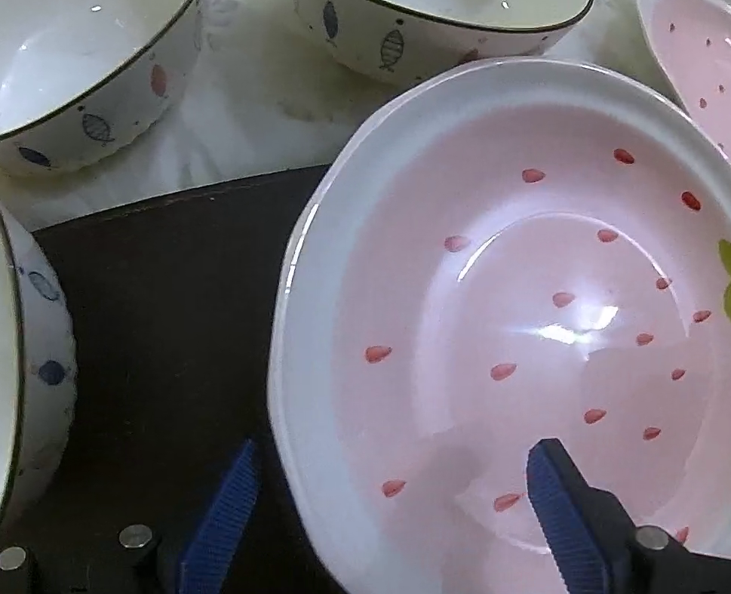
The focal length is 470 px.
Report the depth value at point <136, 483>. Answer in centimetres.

Maybe 12.6 cm.

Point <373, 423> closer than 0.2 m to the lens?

yes

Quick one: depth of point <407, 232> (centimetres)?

It's 12.9 cm away.

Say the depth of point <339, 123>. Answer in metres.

Estimated at 0.156 m.

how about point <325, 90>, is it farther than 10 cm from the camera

yes

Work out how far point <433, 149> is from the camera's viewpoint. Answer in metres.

Depth: 0.126 m.

